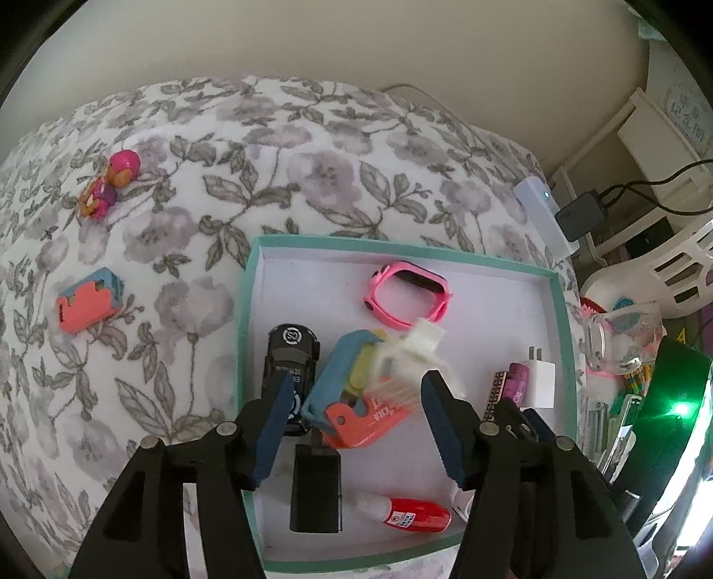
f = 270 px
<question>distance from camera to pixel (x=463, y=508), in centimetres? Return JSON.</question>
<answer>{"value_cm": 15.8}</answer>
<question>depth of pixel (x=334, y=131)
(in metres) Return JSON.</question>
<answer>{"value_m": 0.261}</answer>
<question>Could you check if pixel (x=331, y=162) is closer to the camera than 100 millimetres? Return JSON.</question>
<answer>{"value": false}</answer>
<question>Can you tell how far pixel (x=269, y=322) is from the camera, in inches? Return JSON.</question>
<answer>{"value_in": 7.4}</answer>
